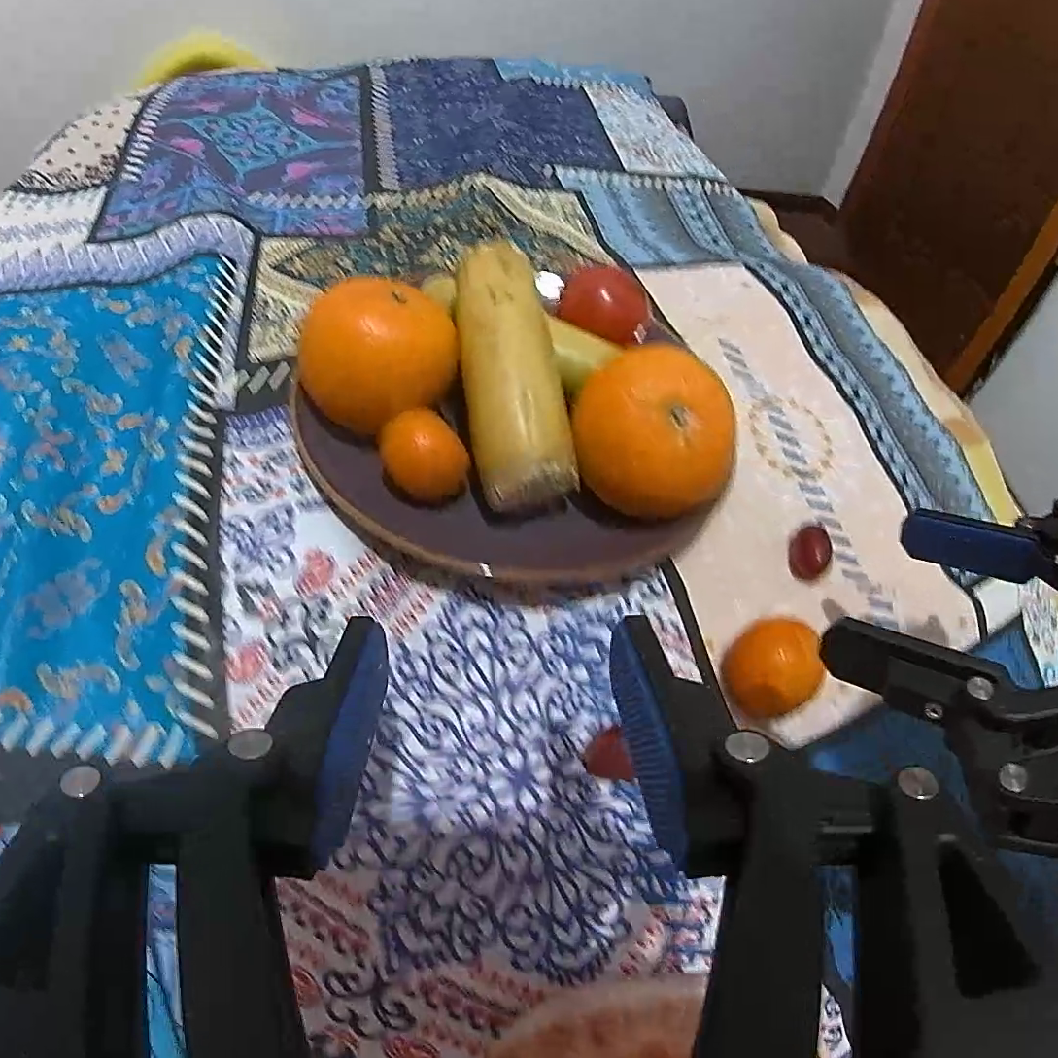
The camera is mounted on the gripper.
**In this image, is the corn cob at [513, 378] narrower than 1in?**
nope

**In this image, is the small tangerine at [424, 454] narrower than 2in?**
yep

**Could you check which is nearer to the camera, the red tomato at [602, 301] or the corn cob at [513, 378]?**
the corn cob

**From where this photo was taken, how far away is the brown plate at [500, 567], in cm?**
about 19cm

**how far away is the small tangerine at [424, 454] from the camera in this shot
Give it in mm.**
about 207mm

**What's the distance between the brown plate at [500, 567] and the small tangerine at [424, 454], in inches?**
about 2in

